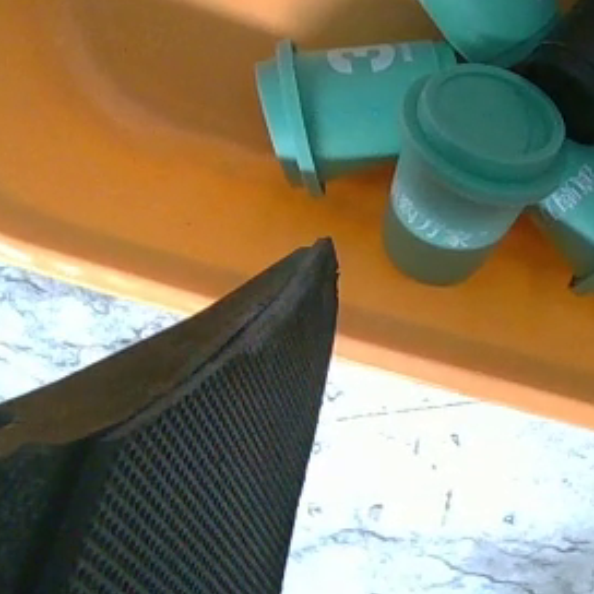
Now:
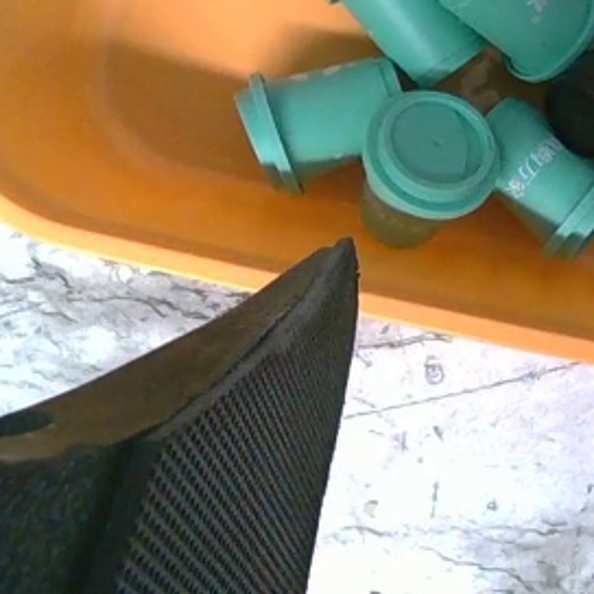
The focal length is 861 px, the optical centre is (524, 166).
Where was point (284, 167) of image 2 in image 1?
[307, 164]
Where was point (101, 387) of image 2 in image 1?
on the gripper
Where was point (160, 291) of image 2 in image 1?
hidden
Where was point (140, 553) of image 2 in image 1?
on the gripper
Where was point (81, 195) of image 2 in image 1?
[46, 185]
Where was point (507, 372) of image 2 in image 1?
hidden
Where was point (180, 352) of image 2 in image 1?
on the gripper
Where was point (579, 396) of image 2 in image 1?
out of view
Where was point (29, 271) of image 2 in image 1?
out of view
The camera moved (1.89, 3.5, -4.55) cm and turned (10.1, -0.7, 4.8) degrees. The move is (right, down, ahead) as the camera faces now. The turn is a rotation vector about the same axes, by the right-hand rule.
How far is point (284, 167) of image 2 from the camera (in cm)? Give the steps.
In image 1: (307, 164)
Lens distortion: small
Corrected for the turn = (307, 164) rotated by (-10.1, 0.7, -4.8) degrees = (322, 335)
Disparity in y = 335 - 167 = 168 px
Pixels from centre = 335 - 166 = 169 px
Depth = (focal length · move down - pixels from centre · move ahead) / disparity = (861 · 3.5 - 169 · (-4.55)) / 168 = (3013.5 - (-768.95)) / 168 = 3782.45 / 168 = 22.5 cm
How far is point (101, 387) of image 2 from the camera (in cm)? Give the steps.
In image 1: it moves with the camera, so can't triangulate
Estimated depth ≈ 8.7 cm
